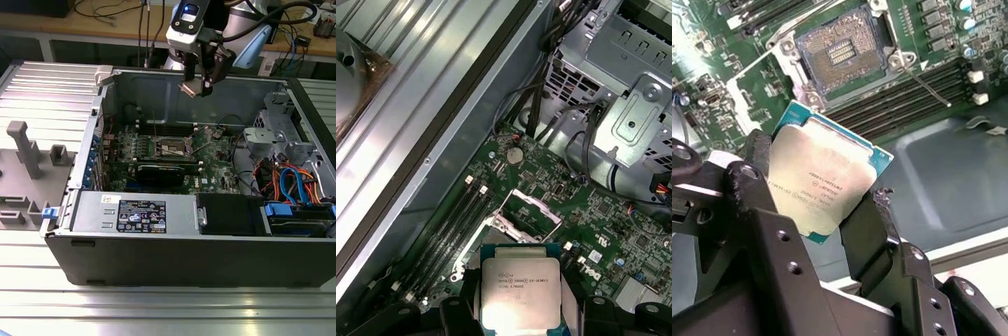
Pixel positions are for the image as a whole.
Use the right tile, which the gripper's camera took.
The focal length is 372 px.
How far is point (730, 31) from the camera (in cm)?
28.2
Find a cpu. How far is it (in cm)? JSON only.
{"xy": [820, 174], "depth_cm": 14.6}
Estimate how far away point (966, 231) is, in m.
0.23
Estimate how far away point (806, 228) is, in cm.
15.8
